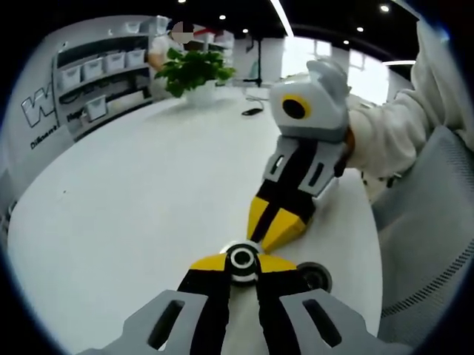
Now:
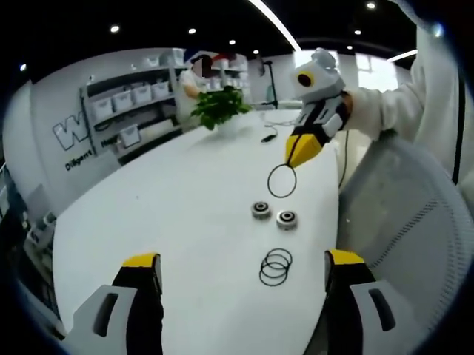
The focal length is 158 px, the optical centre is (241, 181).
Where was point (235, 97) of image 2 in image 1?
[214, 58]
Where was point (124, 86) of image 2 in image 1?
[98, 54]
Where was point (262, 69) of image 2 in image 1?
[250, 47]
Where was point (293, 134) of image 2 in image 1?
moved
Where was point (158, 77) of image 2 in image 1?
[136, 46]
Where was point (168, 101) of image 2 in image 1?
[142, 71]
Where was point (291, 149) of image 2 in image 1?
moved
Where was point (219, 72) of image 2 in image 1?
[202, 45]
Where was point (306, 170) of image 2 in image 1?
hidden
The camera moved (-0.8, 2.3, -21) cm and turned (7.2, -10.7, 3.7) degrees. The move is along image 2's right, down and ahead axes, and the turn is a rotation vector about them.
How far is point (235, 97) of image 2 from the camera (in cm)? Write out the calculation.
Same point in image 1: (214, 58)
Lens distortion: too large to triangulate
Depth: about 79.9 cm
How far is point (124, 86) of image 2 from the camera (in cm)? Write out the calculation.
Same point in image 1: (98, 54)
Lens distortion: too large to triangulate
Depth: about 170.7 cm
